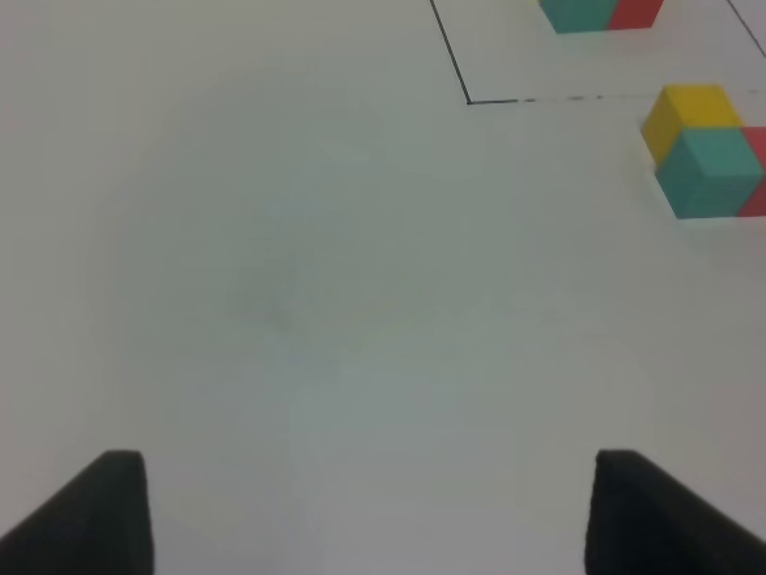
Looking down the gripper's axis, the fingertips are behind the yellow block at (682, 105) by 39 centimetres.
Measured sideways from the fingers, the position of the teal cube at (709, 174) is 20 centimetres right.
The forward offset of the teal cube at (709, 174) from the gripper's fingertips along the approach axis is 34 centimetres.
To center on the yellow block at (682, 105), the arm must translate right.
